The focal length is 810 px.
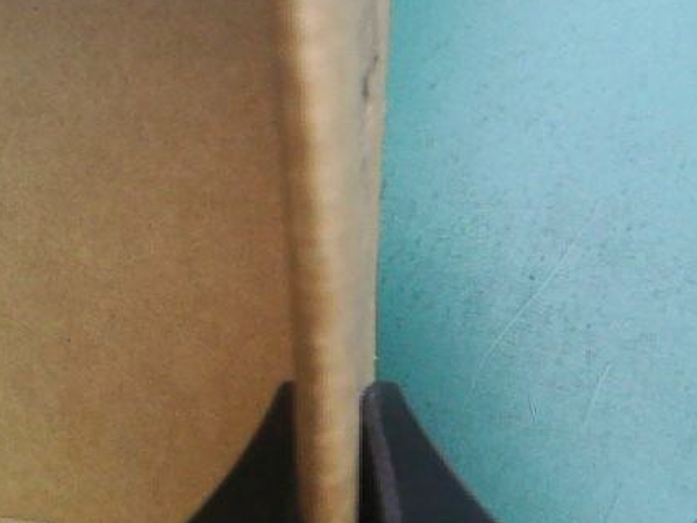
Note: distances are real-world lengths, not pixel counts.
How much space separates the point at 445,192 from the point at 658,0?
13.6 cm

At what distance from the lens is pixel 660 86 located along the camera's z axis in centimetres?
37.5

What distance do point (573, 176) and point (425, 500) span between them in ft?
1.008

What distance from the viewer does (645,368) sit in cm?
35.0

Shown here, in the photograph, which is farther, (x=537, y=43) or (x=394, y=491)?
(x=537, y=43)

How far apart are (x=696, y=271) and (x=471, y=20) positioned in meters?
0.157

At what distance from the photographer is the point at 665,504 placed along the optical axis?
1.108 feet

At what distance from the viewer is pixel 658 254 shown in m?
0.359

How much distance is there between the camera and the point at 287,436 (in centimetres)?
10.1

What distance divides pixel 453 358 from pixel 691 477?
105mm

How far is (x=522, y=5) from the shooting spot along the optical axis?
39.4cm

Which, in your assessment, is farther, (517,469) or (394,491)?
(517,469)

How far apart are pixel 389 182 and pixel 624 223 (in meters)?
0.107

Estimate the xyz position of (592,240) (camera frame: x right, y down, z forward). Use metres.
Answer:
(0.109, -0.010, 0.365)

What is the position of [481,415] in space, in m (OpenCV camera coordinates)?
(0.057, 0.067, 0.356)

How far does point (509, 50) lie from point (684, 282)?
0.135 m

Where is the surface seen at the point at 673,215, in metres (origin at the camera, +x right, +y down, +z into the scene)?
(0.143, -0.020, 0.362)

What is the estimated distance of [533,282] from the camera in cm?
36.5

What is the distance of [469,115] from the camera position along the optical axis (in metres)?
0.387

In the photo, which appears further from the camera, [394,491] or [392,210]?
[392,210]

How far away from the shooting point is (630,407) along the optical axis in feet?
1.140
